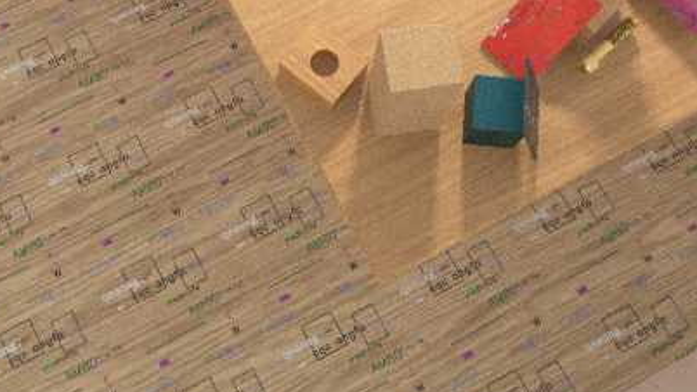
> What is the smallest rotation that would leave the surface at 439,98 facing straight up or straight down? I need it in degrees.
90
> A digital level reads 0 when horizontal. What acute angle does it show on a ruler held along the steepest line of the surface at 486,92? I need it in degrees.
0
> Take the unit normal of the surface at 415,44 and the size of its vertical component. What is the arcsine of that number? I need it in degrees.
90
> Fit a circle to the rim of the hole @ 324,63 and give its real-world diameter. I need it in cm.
3
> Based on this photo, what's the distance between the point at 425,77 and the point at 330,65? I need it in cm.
19
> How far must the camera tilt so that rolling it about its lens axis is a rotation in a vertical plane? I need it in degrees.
79
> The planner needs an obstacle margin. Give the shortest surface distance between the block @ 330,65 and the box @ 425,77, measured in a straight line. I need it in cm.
1
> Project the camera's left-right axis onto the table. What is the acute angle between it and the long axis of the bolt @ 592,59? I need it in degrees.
43
